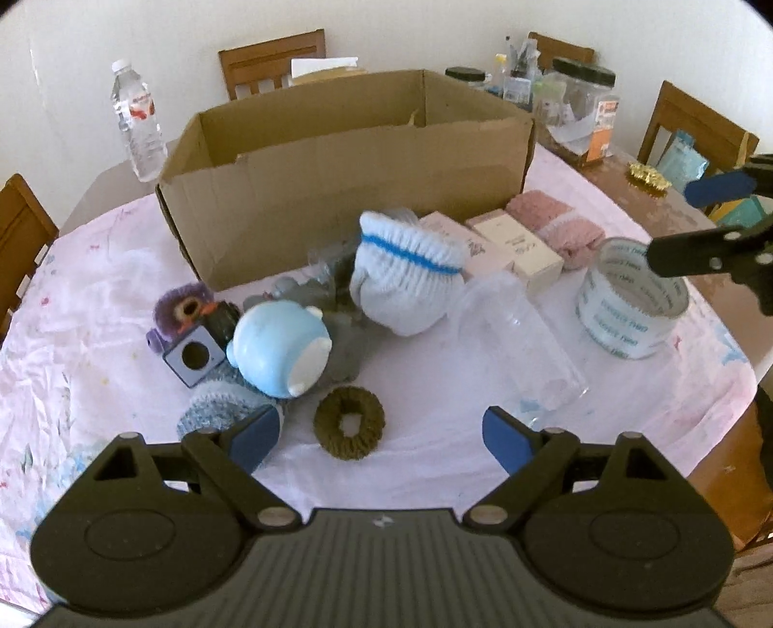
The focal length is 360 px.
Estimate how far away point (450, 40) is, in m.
1.107
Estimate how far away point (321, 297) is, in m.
0.204
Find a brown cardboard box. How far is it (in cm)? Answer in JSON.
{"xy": [264, 179], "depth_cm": 21.5}
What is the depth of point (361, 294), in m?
0.193
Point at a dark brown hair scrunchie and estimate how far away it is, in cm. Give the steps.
Position in the image: (347, 400)
Opposite edges: (315, 412), (382, 434)
Apparent size = √((382 - 315)² + (434 - 412)²) = 71 px
Real size ≈ 3.9 cm
Depth = focal length · real size / apparent size = 360 · 3.9 / 71 = 19.8 cm
